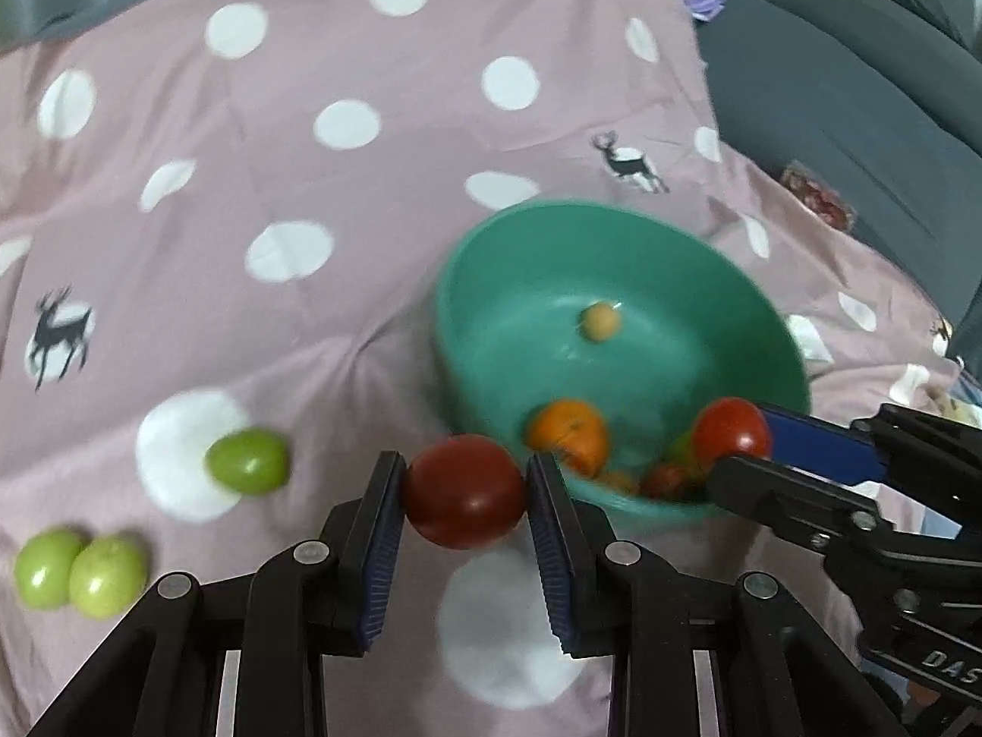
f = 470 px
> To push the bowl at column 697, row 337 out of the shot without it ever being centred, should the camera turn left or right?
left
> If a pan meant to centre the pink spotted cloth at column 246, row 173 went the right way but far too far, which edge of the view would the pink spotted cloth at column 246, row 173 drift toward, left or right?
right
